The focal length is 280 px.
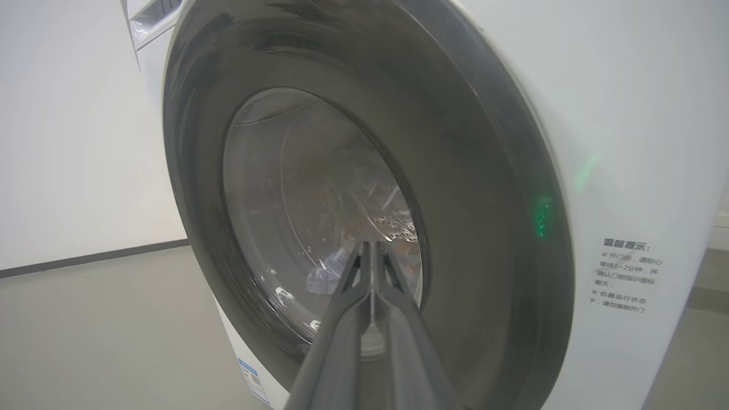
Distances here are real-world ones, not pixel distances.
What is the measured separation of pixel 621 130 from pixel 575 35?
56mm

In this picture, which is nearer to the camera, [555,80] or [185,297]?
[555,80]

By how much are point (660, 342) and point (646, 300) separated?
0.032m

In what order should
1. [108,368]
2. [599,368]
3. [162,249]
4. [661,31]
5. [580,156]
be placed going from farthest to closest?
[162,249]
[108,368]
[599,368]
[580,156]
[661,31]

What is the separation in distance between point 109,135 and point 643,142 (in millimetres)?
1844

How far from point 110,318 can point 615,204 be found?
4.728ft

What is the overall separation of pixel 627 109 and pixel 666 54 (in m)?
0.027

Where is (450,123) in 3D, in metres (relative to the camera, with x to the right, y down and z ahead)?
(0.046, -0.054, 0.147)

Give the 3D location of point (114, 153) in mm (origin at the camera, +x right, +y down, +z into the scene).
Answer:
(-1209, -361, 1348)

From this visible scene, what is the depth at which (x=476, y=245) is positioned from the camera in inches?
6.52

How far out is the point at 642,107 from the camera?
136mm

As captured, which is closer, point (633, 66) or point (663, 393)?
point (633, 66)

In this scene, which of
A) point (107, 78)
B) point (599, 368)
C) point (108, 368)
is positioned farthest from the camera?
point (107, 78)

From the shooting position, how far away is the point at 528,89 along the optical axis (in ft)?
0.535

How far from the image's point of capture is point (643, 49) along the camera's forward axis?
127 mm

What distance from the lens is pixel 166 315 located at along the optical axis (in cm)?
101.0

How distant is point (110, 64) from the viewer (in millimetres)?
1262

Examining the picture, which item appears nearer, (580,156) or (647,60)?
(647,60)

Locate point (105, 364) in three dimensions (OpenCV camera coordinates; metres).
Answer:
(-0.758, 0.408, 0.806)

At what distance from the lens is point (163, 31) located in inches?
13.91

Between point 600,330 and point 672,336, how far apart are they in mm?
38

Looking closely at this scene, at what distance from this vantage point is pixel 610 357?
0.191 m

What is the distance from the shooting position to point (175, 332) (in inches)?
36.02
